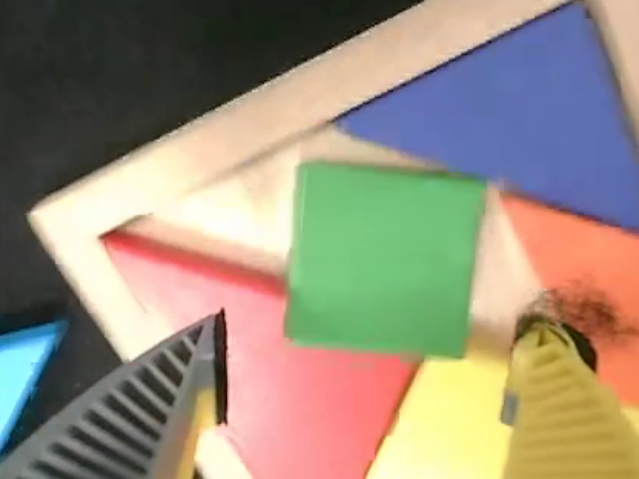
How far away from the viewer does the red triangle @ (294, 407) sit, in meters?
Estimated at 0.146 meters.

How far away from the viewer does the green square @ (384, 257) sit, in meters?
Estimated at 0.132 meters.

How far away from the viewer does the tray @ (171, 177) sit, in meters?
Estimated at 0.133 meters.

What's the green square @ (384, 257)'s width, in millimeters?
Just about 34 millimeters.

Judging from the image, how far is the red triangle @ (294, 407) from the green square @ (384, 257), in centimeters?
I'd say 3.9 centimeters.

